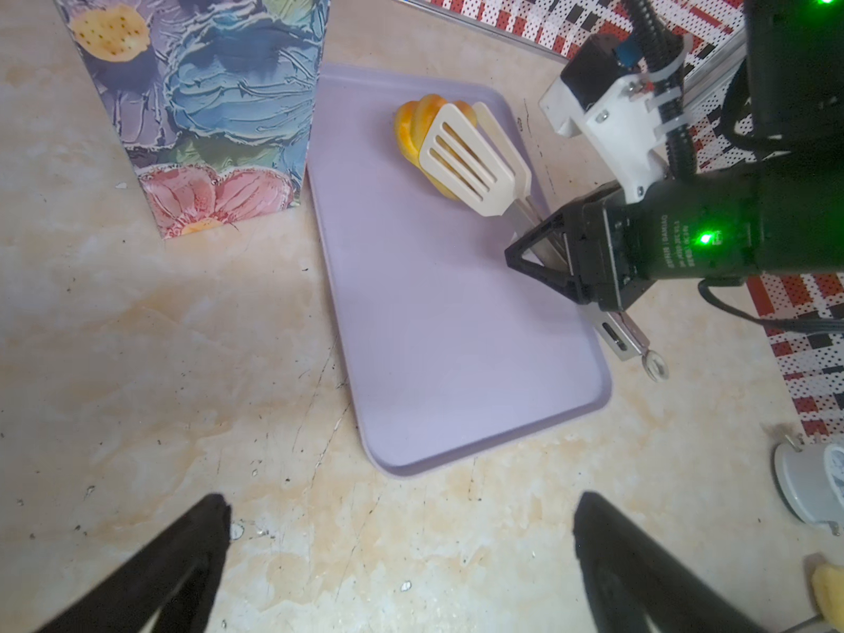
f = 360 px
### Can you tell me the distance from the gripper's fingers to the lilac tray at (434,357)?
22.2 cm

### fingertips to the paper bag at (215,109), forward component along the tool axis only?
16.5 cm

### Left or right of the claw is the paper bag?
left

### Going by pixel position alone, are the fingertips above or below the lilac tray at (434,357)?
below

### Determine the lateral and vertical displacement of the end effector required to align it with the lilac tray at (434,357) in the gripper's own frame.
3.2 cm to the right, 8.6 cm down

